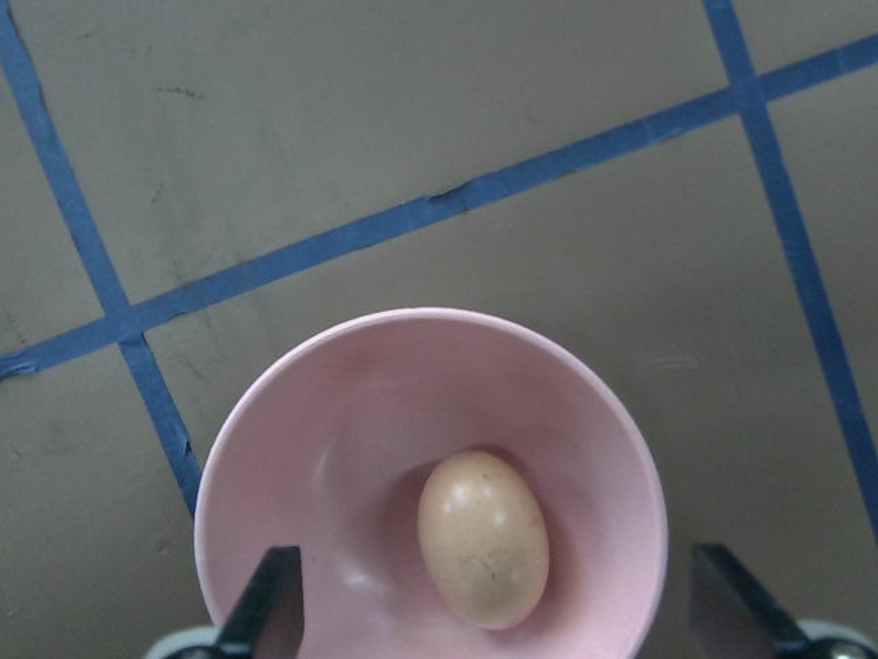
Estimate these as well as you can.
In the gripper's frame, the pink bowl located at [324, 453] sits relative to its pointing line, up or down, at 0.7 cm up.
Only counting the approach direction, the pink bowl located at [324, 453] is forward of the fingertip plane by 6.7 cm.
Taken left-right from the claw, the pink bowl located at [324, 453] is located 5.5 cm to the left.
